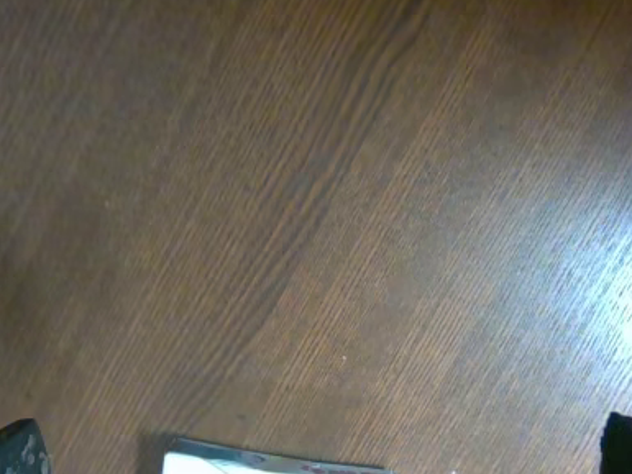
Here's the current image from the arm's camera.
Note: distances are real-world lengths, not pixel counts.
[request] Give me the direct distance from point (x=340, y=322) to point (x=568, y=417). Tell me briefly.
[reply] My estimate is 5.4 inches.
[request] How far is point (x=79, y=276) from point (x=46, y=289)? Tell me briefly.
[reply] Straight line: 0.8 inches.
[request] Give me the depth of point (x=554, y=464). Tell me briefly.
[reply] It's about 11.5 inches away.
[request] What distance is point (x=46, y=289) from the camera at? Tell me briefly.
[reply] Close to 11.6 inches.
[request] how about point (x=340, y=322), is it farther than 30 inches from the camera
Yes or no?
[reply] No
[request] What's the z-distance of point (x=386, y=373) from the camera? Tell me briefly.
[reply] About 11.5 inches.
